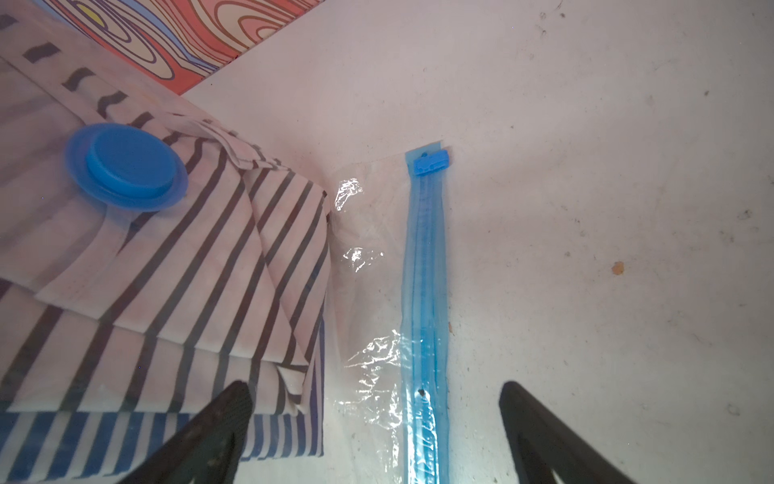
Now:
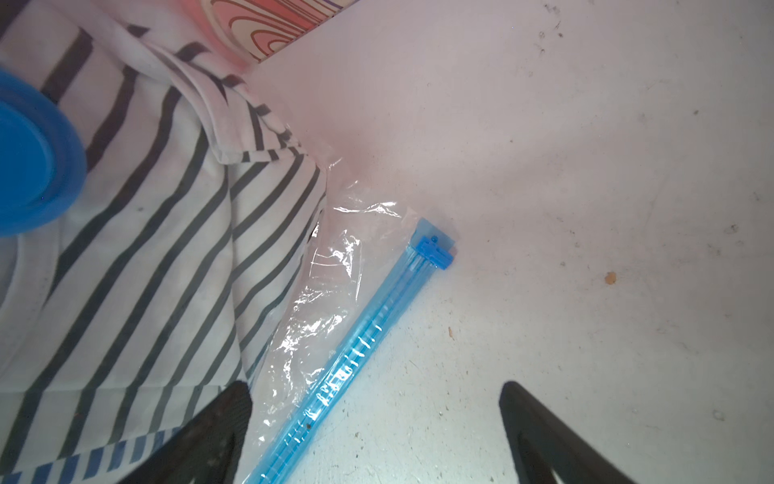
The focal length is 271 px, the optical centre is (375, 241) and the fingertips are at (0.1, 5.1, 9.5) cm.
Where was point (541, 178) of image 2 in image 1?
[543, 165]
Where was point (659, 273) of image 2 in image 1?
[669, 262]
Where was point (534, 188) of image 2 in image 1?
[536, 176]
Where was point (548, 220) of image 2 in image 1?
[552, 209]
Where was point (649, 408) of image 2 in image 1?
[660, 404]
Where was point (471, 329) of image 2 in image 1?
[472, 324]
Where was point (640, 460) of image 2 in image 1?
[650, 458]
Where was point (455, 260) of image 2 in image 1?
[454, 252]
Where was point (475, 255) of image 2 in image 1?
[475, 246]
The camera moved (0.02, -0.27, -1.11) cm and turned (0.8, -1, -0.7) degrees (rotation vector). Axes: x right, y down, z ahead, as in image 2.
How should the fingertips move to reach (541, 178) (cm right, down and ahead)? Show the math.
In image 1: (543, 165)
Lens distortion: small
Corrected for the turn = (543, 165) rotated by (-0.8, 1, 0.7) degrees = (550, 170)
Parallax in x = 550 - 541 = 9 px, too small to triangulate
Depth by eye ~ 21.3 cm
Right of the camera ~ 13.1 cm
Down from the camera ~ -4.6 cm
Offset = (right, down, depth) - fingertips = (13.1, -4.6, 21.3) - (0.1, 5.1, 9.5) = (13.0, -9.7, 11.8) cm
Would closing now pinch that exact spot? no
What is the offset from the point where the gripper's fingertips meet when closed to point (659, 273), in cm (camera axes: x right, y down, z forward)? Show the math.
In image 1: (669, 262)
Lens distortion: small
Corrected for the turn = (669, 262) rotated by (-0.8, 1, 0.7) degrees = (680, 270)
Parallax in x = 680 - 659 = 21 px
Pixels from centre = 680 - 375 = 305 px
Depth = (focal length * move right - pixels from centre * move ahead) / parallax = (271 * 0.02 - 305 * (-1.11)) / 21 = (5.42 - (-338.55)) / 21 = 343.97 / 21 = 16.4 cm
Right of the camera = (x - centre x) * depth / focal length = (659 - 375) * 16.4 / 271 = 17.2 cm
Down from the camera = (y - centre y) * depth / focal length = (273 - 241) * 16.4 / 271 = 1.9 cm
Offset = (right, down, depth) - fingertips = (17.2, 1.9, 16.4) - (0.1, 5.1, 9.5) = (17.1, -3.2, 6.9) cm
Would closing now pinch that exact spot? no
